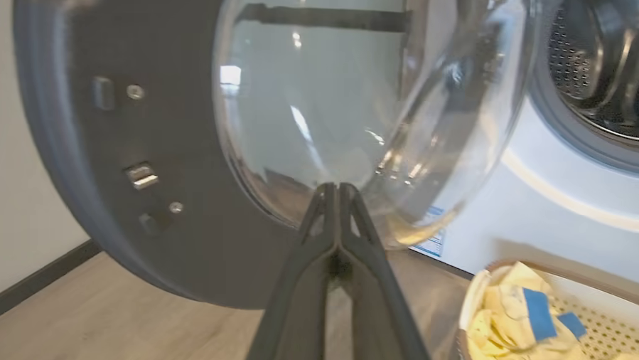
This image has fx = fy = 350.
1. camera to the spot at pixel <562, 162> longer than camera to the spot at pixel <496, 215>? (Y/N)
N
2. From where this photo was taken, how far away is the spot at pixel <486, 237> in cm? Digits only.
61
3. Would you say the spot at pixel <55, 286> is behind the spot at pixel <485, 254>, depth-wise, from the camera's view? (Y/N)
Y
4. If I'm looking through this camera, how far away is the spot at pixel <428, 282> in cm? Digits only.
71
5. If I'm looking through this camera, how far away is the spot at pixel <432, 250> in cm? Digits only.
72
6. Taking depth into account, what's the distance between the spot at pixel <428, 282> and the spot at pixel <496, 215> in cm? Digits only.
21
